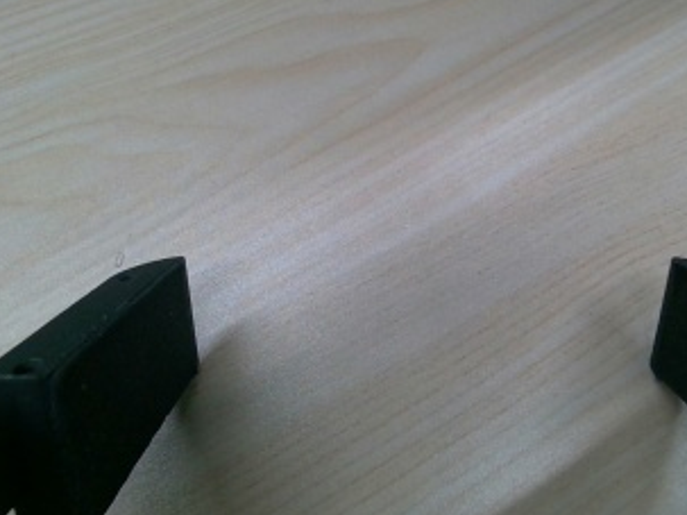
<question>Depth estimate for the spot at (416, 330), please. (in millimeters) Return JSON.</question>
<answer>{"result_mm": 119}</answer>
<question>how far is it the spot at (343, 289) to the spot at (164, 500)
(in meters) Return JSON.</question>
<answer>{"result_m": 0.060}</answer>
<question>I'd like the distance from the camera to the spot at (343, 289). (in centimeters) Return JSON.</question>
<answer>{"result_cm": 12.5}</answer>
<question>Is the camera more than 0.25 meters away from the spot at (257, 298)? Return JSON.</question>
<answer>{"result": false}</answer>
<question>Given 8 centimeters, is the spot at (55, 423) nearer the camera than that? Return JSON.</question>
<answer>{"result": true}</answer>
